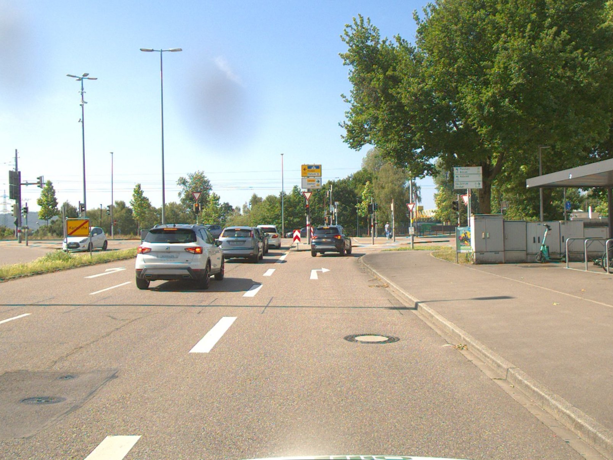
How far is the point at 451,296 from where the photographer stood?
1240 centimetres

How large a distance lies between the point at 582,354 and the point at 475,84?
16.2 m

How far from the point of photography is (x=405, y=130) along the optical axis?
2545 cm

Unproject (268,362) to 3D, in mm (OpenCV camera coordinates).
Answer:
(-430, 1442, 7078)

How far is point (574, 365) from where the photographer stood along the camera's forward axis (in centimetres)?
626

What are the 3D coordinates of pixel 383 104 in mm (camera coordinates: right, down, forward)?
(2920, -4526, 23377)

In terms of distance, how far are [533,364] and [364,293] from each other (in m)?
8.15

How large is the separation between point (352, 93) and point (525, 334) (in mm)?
20080

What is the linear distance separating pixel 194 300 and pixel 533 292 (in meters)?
6.92

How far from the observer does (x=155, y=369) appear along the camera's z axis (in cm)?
678

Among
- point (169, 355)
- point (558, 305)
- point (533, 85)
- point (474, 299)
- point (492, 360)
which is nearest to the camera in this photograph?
point (492, 360)

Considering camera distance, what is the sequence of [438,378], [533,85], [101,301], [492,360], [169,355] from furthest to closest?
[533,85] → [101,301] → [169,355] → [492,360] → [438,378]

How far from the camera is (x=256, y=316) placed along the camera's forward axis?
10.7m

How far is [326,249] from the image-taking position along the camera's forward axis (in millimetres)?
31127

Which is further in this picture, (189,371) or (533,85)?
(533,85)

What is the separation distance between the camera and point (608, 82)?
69.5 ft

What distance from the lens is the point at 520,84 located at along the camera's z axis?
65.3 ft

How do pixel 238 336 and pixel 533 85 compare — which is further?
pixel 533 85

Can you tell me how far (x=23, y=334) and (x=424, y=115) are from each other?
1888 cm

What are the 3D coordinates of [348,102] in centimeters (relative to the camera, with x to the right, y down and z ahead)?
(185, -540, 2745)

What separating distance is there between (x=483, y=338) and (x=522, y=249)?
1391cm

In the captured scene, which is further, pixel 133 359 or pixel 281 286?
pixel 281 286

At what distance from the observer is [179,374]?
6538mm
